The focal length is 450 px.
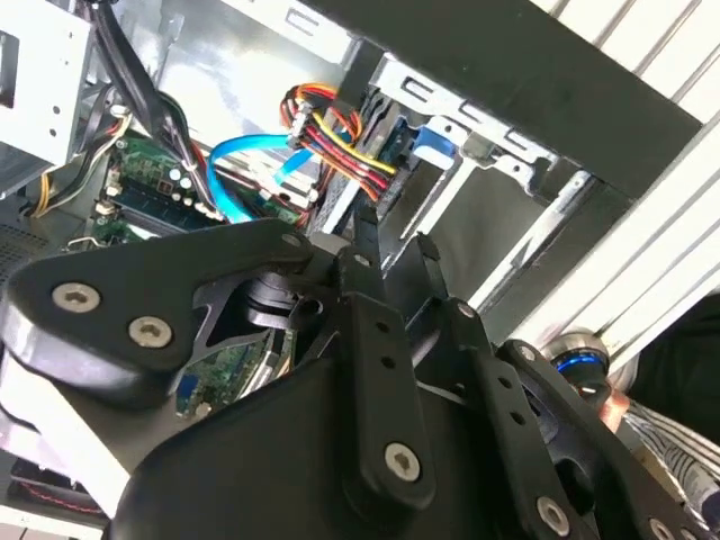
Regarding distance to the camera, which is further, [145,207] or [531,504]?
[145,207]

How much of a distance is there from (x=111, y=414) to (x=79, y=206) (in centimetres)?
36.5

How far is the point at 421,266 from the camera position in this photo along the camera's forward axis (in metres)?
0.138

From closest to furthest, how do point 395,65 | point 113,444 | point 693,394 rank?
point 113,444 < point 395,65 < point 693,394

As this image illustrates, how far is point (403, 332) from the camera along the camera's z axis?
0.092m

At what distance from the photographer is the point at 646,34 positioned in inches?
12.21

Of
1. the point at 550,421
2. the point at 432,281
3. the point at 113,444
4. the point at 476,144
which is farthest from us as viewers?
the point at 476,144

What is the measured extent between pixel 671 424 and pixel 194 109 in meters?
0.769

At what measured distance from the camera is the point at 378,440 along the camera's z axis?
0.211ft

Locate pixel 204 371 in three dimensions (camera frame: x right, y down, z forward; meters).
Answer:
(-0.159, 0.107, 0.459)

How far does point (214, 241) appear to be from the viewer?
97 millimetres

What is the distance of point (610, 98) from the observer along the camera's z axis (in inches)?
6.33

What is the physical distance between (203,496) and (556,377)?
0.293 feet

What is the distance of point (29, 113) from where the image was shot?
17.4 centimetres

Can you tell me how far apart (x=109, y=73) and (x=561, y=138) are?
0.204 m

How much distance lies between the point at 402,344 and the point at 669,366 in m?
0.780

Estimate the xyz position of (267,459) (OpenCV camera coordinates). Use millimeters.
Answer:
(-13, 27, 62)

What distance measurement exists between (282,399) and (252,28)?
11.91 inches

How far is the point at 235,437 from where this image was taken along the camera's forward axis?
0.062m

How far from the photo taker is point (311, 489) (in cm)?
6.1

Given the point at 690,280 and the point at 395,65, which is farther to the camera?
the point at 690,280

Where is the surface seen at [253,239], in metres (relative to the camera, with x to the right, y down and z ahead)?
(-0.024, -0.007, 0.105)

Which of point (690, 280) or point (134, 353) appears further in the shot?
point (690, 280)
